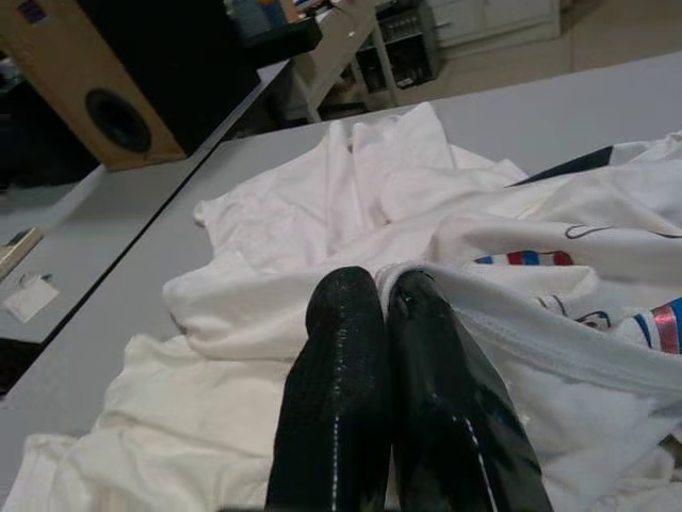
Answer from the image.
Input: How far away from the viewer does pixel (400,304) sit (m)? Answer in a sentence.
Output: Pixel (400,304) sits about 0.080 m away.
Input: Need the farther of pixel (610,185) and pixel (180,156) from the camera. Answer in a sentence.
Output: It's pixel (180,156).
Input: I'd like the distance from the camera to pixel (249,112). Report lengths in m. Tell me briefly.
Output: Approximately 0.777 m.
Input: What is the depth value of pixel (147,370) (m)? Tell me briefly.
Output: 0.358 m or so.
